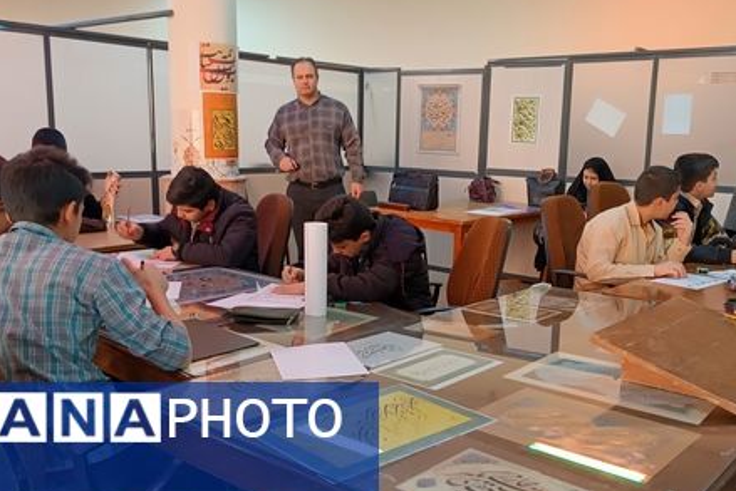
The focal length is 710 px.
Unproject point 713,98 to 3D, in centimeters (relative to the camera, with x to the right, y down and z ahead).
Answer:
(219, -94, 440)

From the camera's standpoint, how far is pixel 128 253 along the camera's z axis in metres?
2.91

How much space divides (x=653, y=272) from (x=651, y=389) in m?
1.48

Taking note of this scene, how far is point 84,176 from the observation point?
168 cm

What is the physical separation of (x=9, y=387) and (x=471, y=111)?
15.6 ft

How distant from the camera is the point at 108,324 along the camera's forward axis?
1.43 m

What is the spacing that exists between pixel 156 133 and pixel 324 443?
13.1 feet

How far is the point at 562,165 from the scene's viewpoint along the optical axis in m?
5.16

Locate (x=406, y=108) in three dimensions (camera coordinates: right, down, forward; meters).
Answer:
(0.33, -1.17, 6.04)

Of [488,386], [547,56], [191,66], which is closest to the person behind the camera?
[488,386]

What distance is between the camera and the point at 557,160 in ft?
17.0

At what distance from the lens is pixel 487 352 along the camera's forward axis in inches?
59.1

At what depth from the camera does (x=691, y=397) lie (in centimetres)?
119

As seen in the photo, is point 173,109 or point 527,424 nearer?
point 527,424

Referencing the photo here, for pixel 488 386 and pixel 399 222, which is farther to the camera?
pixel 399 222

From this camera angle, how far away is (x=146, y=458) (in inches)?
58.0

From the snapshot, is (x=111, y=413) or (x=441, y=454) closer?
(x=441, y=454)

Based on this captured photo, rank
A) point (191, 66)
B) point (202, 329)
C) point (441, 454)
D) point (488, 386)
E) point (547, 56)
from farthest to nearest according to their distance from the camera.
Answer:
point (547, 56) > point (191, 66) > point (202, 329) > point (488, 386) > point (441, 454)

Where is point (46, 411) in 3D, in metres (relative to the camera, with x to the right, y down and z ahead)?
(-0.62, 0.32, 1.41)

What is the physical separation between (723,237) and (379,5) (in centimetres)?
458

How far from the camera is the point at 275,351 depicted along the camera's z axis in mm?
1522

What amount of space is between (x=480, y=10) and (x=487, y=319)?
5088mm

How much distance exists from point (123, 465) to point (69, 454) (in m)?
0.13
